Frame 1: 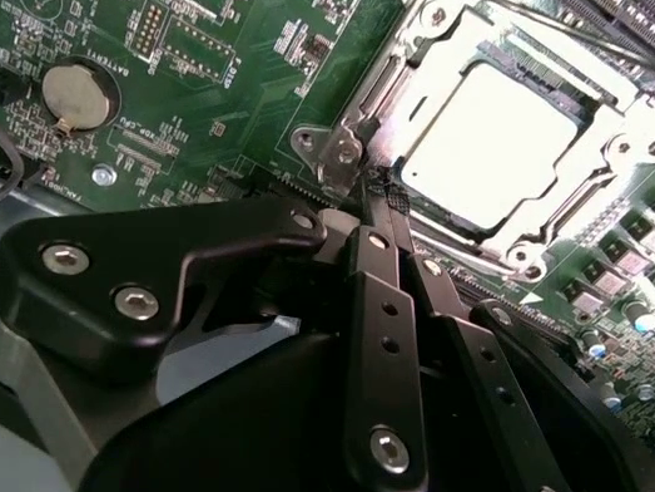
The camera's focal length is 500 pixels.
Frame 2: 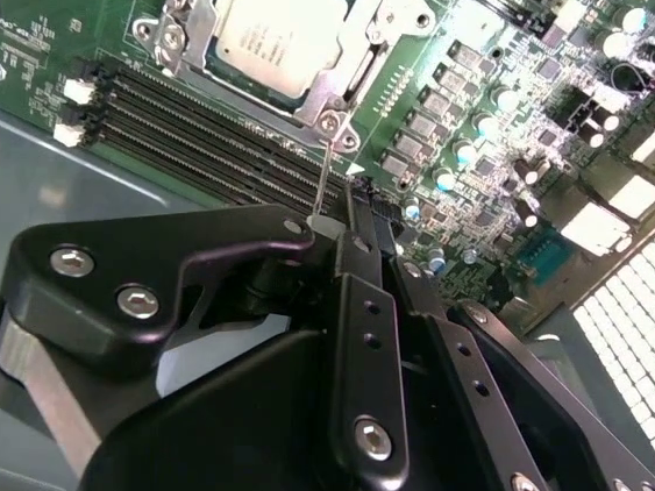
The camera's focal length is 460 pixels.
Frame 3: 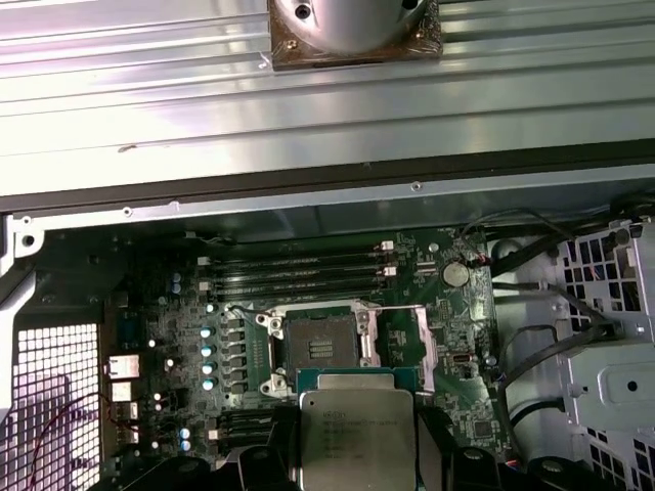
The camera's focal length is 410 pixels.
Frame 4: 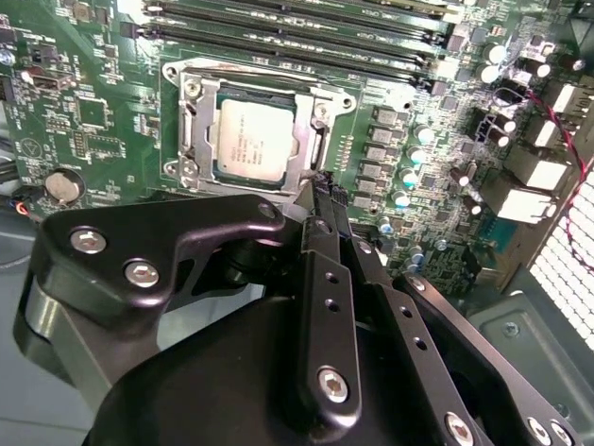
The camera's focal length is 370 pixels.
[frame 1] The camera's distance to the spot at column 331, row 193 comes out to 16.5 centimeters.
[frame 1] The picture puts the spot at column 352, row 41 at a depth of 14.0 centimeters.
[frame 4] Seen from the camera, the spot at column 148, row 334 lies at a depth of 7.1 centimeters.
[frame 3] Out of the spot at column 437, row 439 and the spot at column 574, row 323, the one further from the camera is the spot at column 574, row 323.
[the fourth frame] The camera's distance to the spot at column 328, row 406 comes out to 6.0 centimeters.
